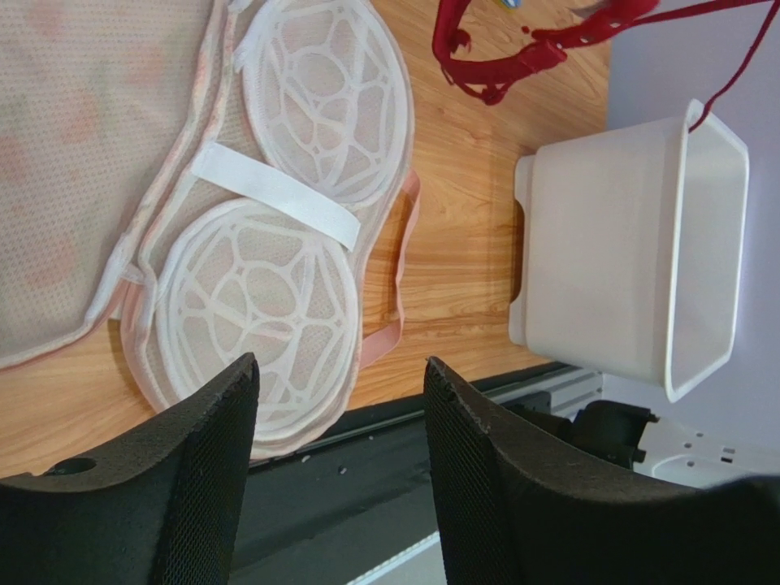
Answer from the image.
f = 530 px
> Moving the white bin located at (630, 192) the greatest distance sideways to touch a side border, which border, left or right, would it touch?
left
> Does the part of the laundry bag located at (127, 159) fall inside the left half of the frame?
yes
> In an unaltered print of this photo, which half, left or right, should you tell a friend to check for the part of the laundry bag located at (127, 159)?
left
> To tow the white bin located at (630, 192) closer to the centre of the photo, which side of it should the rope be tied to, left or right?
left
